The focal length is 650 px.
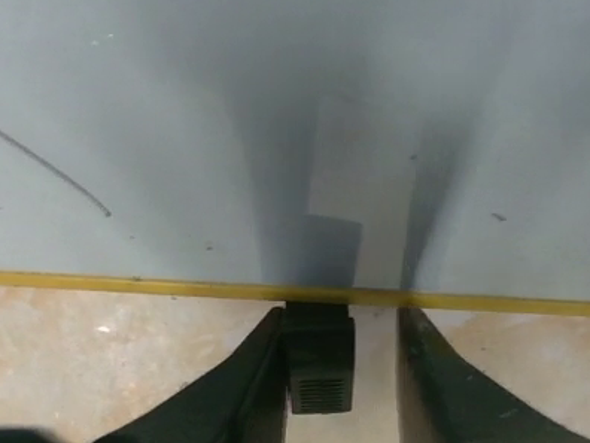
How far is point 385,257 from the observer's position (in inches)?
5.93

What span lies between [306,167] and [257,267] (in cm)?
2.7

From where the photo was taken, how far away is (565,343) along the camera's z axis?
0.151 m

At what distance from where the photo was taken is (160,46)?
0.471 ft

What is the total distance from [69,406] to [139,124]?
0.077 metres

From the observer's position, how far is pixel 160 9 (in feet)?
0.465

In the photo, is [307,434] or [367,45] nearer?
[367,45]

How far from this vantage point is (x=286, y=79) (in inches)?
5.62

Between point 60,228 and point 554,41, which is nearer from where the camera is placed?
point 554,41

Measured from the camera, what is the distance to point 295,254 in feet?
0.501

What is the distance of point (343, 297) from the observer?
15.4 centimetres

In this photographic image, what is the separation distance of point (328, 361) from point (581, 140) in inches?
2.93

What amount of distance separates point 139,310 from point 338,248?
52 millimetres

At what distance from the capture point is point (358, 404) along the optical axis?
0.527ft

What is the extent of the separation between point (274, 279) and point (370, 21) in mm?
63

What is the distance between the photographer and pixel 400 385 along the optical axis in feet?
0.404

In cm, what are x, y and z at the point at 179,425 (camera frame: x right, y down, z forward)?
(-1.4, 2.5, 8.0)

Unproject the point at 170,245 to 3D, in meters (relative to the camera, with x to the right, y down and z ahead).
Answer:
(-0.029, 0.006, 0.156)

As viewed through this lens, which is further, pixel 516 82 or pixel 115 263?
pixel 115 263

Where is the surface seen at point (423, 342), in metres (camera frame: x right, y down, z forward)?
(0.023, 0.021, 0.112)

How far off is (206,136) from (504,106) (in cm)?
6.7
